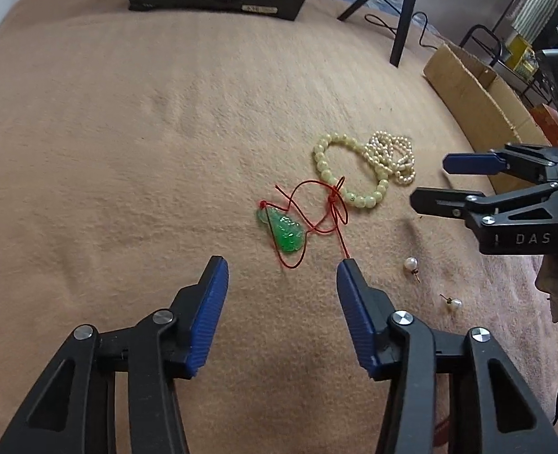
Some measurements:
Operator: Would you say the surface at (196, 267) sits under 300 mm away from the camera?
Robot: yes
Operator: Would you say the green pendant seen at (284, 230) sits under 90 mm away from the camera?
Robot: no
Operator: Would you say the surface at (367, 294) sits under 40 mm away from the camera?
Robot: no
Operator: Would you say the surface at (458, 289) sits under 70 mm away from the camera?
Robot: no
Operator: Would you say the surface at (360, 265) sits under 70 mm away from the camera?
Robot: no
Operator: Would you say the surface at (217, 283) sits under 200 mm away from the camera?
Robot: yes
